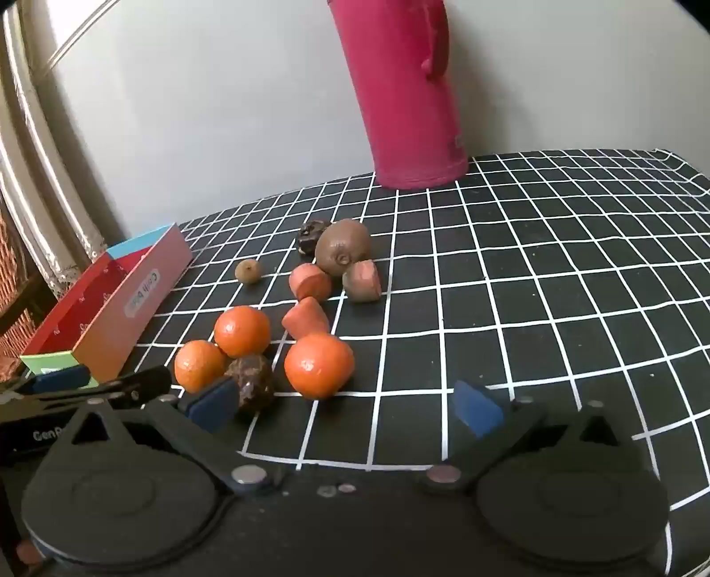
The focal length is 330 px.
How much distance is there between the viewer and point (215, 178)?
563 millimetres

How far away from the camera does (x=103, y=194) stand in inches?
24.24

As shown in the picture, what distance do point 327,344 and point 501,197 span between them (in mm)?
278

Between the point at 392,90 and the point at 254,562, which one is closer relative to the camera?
the point at 254,562

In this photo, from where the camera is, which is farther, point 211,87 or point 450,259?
point 211,87

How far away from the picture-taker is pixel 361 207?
1.317 ft

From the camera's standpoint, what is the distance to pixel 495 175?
383 millimetres

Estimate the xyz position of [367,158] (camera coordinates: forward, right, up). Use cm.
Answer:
(50.0, 3.1, 23.3)

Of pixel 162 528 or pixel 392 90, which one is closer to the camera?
pixel 162 528

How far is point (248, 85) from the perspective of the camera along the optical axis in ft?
1.46

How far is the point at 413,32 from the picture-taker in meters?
0.28

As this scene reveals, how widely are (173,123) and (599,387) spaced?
70.8cm

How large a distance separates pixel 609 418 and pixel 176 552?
9.9 cm

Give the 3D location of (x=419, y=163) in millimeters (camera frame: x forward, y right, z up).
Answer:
(381, 88, 173)

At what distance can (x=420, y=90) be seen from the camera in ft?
1.05

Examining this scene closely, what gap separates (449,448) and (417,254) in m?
0.18

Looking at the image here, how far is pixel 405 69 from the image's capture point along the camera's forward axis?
1.000ft
